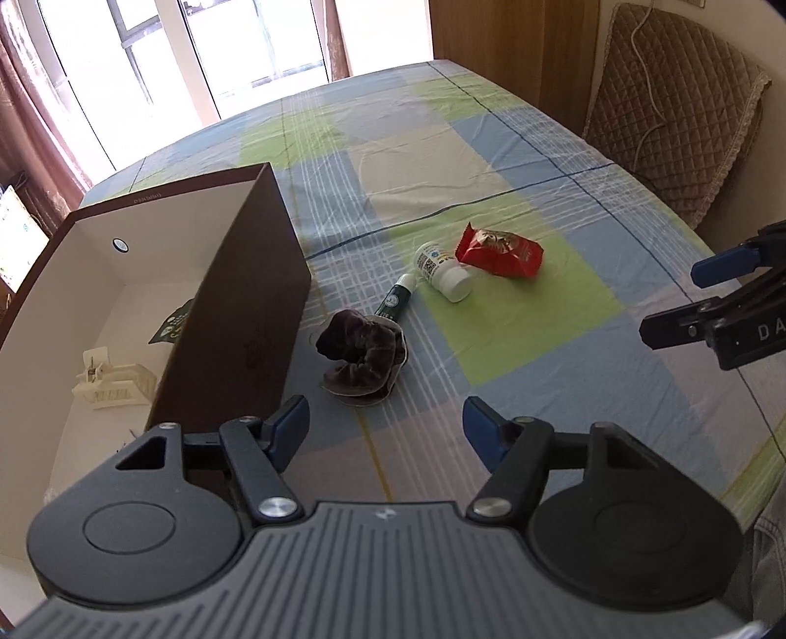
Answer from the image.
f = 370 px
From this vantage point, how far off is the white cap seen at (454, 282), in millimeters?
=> Roughly 266 millimeters from the viewpoint.
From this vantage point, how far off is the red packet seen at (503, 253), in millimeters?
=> Roughly 276 millimeters from the viewpoint.
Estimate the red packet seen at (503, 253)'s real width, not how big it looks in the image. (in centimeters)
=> About 3.6 centimeters across.
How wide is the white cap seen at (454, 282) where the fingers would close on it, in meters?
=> Something like 0.024 meters.
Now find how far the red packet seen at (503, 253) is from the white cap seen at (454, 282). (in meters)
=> approx 0.050 meters
